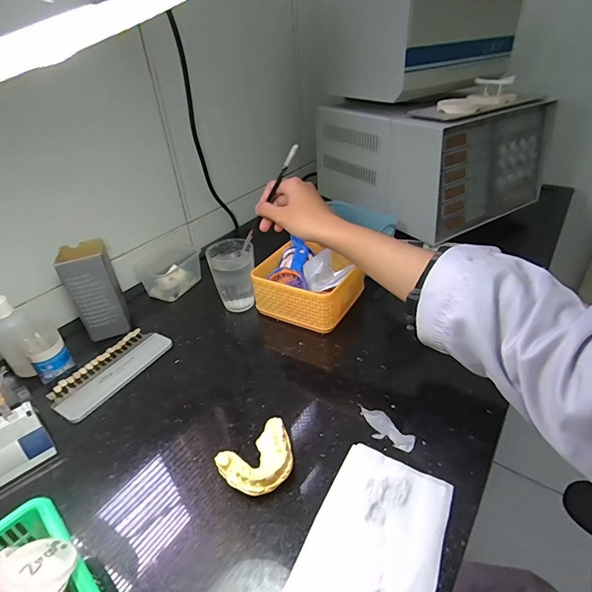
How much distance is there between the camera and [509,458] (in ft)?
1.59

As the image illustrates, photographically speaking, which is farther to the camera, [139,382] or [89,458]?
[139,382]

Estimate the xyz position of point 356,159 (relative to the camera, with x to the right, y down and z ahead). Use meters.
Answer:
(0.122, -0.276, 0.762)

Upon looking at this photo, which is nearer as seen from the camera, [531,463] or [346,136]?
[531,463]

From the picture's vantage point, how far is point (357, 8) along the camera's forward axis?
666mm

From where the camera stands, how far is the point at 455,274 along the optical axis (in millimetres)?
338

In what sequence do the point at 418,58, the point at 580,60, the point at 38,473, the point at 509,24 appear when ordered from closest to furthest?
the point at 38,473
the point at 580,60
the point at 509,24
the point at 418,58

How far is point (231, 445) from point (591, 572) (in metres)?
0.46

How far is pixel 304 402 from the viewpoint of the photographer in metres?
0.41

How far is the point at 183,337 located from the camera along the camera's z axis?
1.722 ft

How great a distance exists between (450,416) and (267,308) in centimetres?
27.4

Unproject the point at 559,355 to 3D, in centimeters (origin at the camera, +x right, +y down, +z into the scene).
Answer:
(19.4, 4.4, 27.8)

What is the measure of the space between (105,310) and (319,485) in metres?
0.39

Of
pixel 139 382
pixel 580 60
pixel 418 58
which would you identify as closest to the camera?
pixel 139 382

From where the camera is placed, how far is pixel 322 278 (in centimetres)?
57.3

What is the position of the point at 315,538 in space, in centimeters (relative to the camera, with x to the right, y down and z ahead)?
(1.5, 19.7, 30.4)

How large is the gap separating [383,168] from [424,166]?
106mm

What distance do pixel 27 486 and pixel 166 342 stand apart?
20.7 centimetres

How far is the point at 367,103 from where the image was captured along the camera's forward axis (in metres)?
0.73

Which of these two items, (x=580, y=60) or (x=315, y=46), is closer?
(x=580, y=60)

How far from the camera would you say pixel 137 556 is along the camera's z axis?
0.30 meters

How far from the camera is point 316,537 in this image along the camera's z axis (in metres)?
0.30

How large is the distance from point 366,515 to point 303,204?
32.5 cm
